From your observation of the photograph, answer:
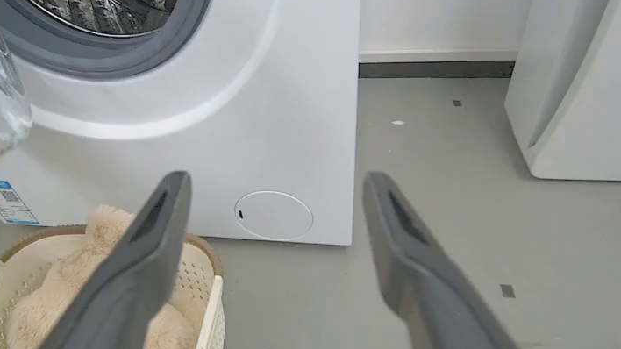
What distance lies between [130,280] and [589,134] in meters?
0.76

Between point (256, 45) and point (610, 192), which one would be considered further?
point (610, 192)

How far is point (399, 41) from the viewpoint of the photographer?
3.149 feet

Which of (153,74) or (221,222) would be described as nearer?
(153,74)

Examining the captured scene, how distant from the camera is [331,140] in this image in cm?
51.1

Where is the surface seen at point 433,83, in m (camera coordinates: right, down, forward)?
(0.279, -0.210, 1.006)

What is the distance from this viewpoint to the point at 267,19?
0.43m

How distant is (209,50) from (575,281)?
0.59 m

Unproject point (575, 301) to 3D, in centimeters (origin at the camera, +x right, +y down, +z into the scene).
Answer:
(35.6, 17.0, 61.5)

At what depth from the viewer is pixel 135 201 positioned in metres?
0.62

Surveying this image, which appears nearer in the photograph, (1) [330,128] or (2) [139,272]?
(2) [139,272]

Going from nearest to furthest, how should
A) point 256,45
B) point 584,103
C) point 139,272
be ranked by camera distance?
1. point 139,272
2. point 256,45
3. point 584,103

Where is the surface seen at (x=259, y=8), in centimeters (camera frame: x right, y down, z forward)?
(-5.2, -16.7, 42.1)

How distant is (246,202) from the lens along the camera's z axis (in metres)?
0.60

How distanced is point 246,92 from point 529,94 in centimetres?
52.7

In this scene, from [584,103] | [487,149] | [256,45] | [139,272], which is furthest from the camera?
[487,149]

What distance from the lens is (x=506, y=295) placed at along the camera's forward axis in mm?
626

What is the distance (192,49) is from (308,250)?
1.201 ft

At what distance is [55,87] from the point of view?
0.51 metres

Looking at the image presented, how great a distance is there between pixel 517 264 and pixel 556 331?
10.4cm

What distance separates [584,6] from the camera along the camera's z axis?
578 millimetres

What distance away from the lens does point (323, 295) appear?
632 millimetres

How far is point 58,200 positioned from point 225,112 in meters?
0.35
